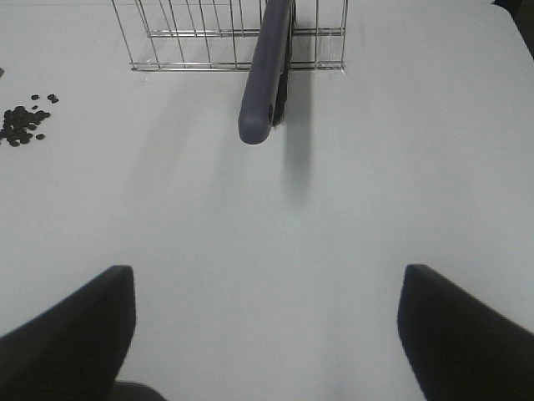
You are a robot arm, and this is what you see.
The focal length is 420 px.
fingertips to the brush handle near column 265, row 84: 28.0 cm
